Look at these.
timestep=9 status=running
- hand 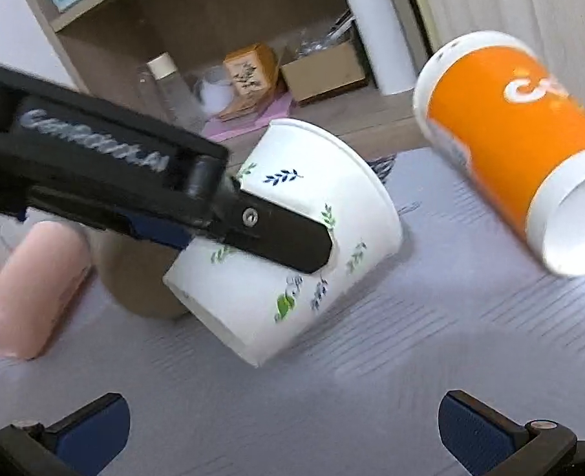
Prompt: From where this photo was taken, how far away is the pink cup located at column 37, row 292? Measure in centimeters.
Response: About 31.3 cm.

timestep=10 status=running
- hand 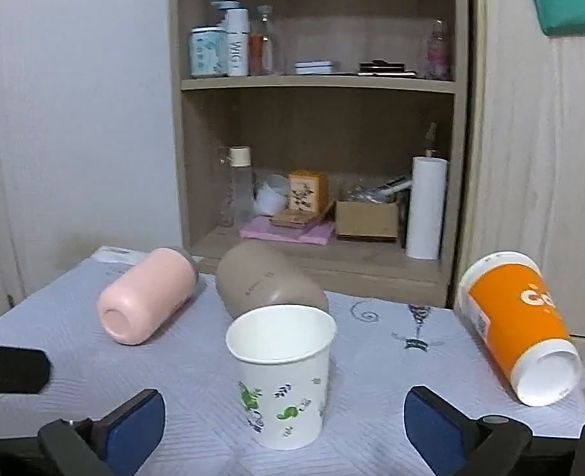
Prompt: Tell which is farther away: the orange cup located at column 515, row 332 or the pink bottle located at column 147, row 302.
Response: The pink bottle is farther.

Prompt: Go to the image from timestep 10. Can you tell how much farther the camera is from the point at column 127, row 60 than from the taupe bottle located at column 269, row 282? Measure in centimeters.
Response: Roughly 80.4 cm farther from the camera.

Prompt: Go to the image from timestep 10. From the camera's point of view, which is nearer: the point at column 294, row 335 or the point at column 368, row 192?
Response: Looks like the point at column 294, row 335.

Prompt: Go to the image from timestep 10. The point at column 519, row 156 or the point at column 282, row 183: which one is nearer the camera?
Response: Going with the point at column 519, row 156.

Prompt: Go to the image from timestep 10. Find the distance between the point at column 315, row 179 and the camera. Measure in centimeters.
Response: Looks like 99.6 cm.

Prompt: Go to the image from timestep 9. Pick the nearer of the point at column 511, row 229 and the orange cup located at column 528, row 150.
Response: Looks like the orange cup located at column 528, row 150.

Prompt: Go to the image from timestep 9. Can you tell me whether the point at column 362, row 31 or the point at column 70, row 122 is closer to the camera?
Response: It looks like the point at column 70, row 122 is nearer.

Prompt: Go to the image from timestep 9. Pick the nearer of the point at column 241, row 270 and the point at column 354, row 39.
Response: The point at column 241, row 270 is the nearer one.

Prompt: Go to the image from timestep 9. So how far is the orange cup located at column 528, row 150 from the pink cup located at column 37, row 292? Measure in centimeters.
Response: Just about 32.2 cm.

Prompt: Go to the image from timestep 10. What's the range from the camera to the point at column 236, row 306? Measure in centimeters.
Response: Roughly 41.6 cm from the viewpoint.

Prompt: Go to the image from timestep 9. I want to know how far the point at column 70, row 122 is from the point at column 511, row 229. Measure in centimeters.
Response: Around 21.6 cm, point to point.

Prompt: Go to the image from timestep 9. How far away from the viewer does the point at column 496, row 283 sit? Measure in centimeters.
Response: Its depth is about 21.2 cm.

